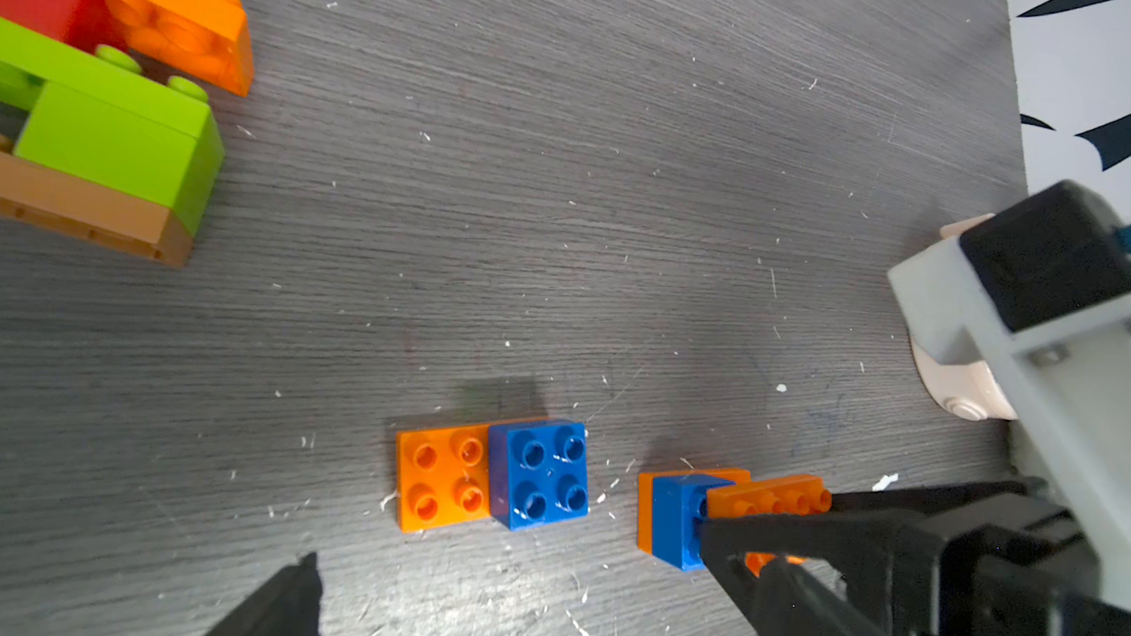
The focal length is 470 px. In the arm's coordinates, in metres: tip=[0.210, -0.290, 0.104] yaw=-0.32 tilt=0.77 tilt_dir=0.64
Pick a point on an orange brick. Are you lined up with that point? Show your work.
Orange brick: at (441, 457)
Going straight down, the gripper lands at: (421, 514)
Gap right in the image ~ 0.007 m
Gap up in the image ~ 0.017 m
Image right, in the arm's axes = (cos(yaw), sin(yaw)) = (cos(-0.32), sin(-0.32)) = (0.949, -0.315)
Image up, in the arm's axes = (-sin(yaw), cos(yaw)) = (0.315, 0.949)
Move = gap right * image right + gap up * image up = 0.007 * (0.949, -0.315) + 0.017 * (0.315, 0.949) = (0.012, 0.014) m
New position = tip + move = (0.210, -0.290) + (0.012, 0.014) = (0.222, -0.276) m
Distance to move = sqrt(0.012**2 + 0.014**2) = 0.018 m
Lined up (within 0.02 m)? 0.018 < 0.02, so yes
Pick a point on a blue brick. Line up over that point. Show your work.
Blue brick: at (540, 481)
Going straight down, the gripper lands at: (421, 514)
Gap right in the image ~ 0.036 m
Gap up in the image ~ 0.010 m
Image right, in the arm's axes = (cos(yaw), sin(yaw)) = (cos(-0.32), sin(-0.32)) = (0.949, -0.315)
Image up, in the arm's axes = (-sin(yaw), cos(yaw)) = (0.315, 0.949)
Move = gap right * image right + gap up * image up = 0.036 * (0.949, -0.315) + 0.010 * (0.315, 0.949) = (0.037, -0.002) m
New position = tip + move = (0.210, -0.290) + (0.037, -0.002) = (0.247, -0.292) m
Distance to move = sqrt(0.037**2 + (-0.002)**2) = 0.037 m
Already lined up (within 0.02 m)? 0.037 >= 0.02, so no
